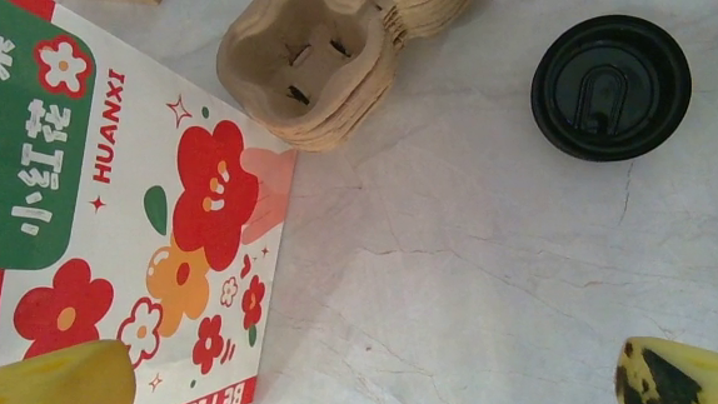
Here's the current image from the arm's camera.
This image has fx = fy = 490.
Q1. Say right or left: where are the gripper jaws relative to the takeout coffee in the photo?
A1. left

Q2. If we drive the gripper forward 0.5 metres, do the fingertips go past the point where they'd be even with the takeout coffee?
A2. yes

